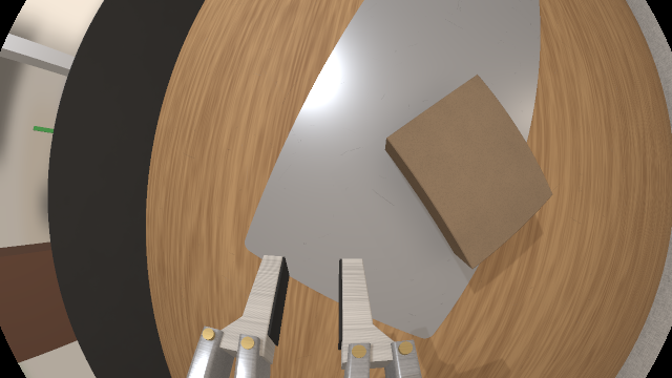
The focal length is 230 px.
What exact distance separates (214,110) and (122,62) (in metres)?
0.248

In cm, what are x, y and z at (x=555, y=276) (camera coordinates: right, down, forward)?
(26.2, 10.4, 16.2)

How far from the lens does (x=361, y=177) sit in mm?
207

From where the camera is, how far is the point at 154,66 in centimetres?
29.2

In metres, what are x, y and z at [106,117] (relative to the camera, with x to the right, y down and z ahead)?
(-0.384, -0.120, 0.223)

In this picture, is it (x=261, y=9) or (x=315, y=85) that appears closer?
(x=315, y=85)

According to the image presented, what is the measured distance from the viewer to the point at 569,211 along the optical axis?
0.161 metres

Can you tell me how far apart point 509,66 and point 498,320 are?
287 mm

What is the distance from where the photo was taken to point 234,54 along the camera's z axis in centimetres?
24.3

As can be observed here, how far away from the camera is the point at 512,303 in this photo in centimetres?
17.5

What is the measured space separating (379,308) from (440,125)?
17.7 cm

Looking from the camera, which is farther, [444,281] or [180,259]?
[180,259]

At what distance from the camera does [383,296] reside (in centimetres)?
20.2

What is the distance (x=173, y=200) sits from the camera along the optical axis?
0.849 feet

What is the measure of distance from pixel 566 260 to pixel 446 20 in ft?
1.051

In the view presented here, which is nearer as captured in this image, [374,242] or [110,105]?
[374,242]

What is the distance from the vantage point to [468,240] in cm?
14.3
